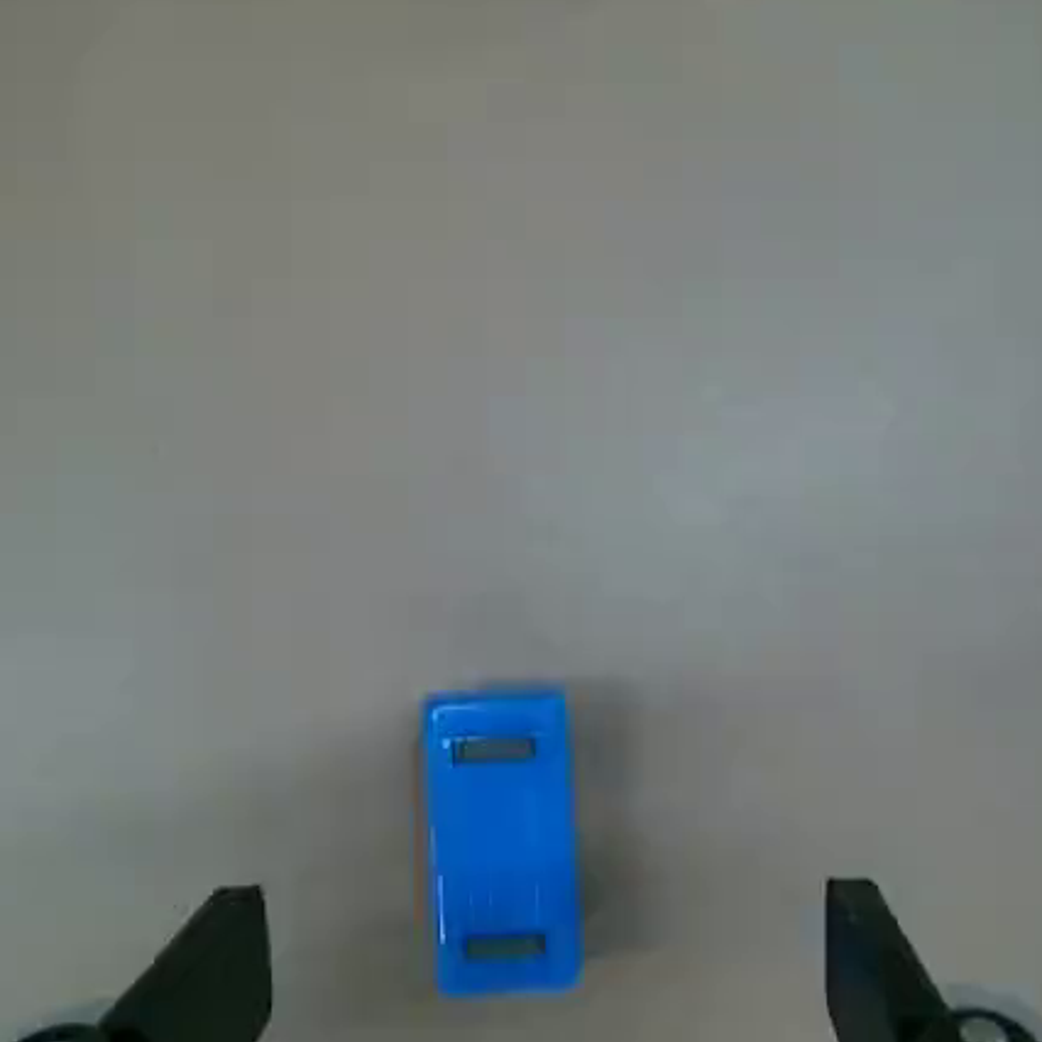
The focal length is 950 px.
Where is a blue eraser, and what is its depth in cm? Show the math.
Position in the image: (497, 749)
Endpoints: (490, 690), (510, 991)
Apparent size = √((510 − 490)² + (991 − 690)²) = 302 px
True size ≈ 10.9 cm
Depth = focal length × true size ÷ apparent size = 950 × 10.9 ÷ 302 = 34.3 cm
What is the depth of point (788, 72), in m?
0.383
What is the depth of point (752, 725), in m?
0.375
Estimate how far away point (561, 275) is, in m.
0.382
